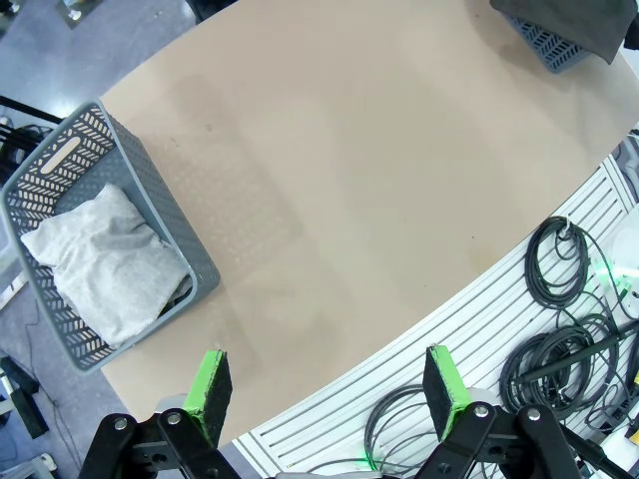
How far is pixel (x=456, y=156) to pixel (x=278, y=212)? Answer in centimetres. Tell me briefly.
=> I get 27.4 cm.
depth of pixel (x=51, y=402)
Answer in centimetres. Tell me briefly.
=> Its depth is about 137.4 cm.
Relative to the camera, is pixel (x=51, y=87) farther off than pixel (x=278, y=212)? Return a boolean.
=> true
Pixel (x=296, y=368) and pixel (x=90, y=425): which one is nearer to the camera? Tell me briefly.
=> The closer one is pixel (x=296, y=368).
